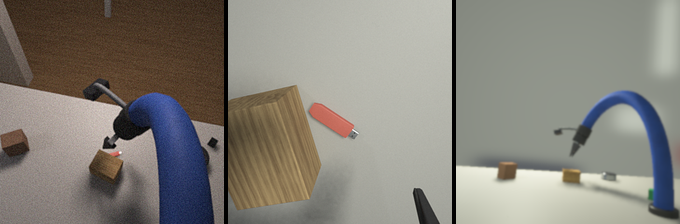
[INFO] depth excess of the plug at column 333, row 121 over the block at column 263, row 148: 4 cm.
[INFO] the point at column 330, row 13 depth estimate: 20 cm.
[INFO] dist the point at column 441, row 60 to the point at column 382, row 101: 6 cm.
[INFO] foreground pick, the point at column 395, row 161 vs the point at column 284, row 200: The point at column 284, row 200.
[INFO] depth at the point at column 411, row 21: 20 cm.
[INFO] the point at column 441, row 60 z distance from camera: 20 cm.
